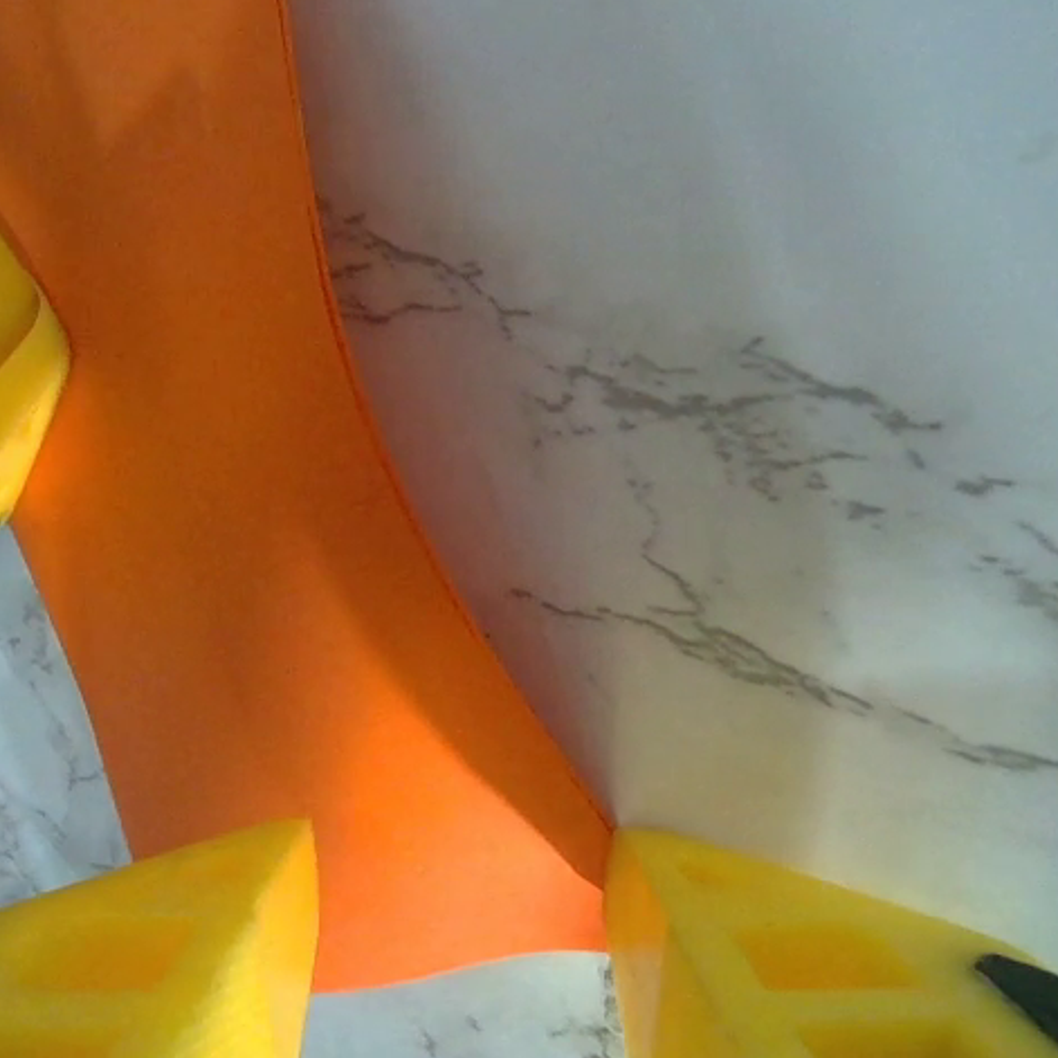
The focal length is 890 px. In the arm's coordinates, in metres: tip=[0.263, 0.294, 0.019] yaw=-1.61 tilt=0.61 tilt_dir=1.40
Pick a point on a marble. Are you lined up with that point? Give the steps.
Marble: pixel (760, 306)
Going straight down, the gripper lands at: (502, 834)
Offset right in the image ≈ 0.022 m
Offset up in the image ≈ 0.058 m
Image right, in the arm's axes = (cos(yaw), sin(yaw)) = (cos(-1.61), sin(-1.61)) = (-0.039, -0.999)
Image up, in the arm's axes = (-sin(yaw), cos(yaw)) = (0.999, -0.039)
Move = offset right * image right + offset up * image up = 0.022 * (-0.039, -0.999) + 0.058 * (0.999, -0.039) = (0.057, -0.024) m
Target = tip + move = (0.263, 0.294) + (0.057, -0.024) = (0.320, 0.270) m
Distance to move = sqrt(0.057^2 + (-0.024)^2) = 0.062 m
Lined up (within 0.02 m)? 0.062 >= 0.02, so no
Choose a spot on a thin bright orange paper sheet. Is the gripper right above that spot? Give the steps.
Thin bright orange paper sheet: pixel (279, 661)
Going straight down, the gripper lands at: (502, 834)
Offset right in the image ≈ -0.032 m
Offset up in the image ≈ 0.013 m
Image right, in the arm's axes = (cos(yaw), sin(yaw)) = (cos(-1.61), sin(-1.61)) = (-0.039, -0.999)
Image up, in the arm's axes = (-sin(yaw), cos(yaw)) = (0.999, -0.039)
Move = offset right * image right + offset up * image up = -0.032 * (-0.039, -0.999) + 0.013 * (0.999, -0.039) = (0.014, 0.031) m
Target = tip + move = (0.263, 0.294) + (0.014, 0.031) = (0.277, 0.325) m
Distance to move = sqrt(0.014^2 + 0.031^2) = 0.034 m
Lined up (within 0.02 m)? 0.034 >= 0.02, so no
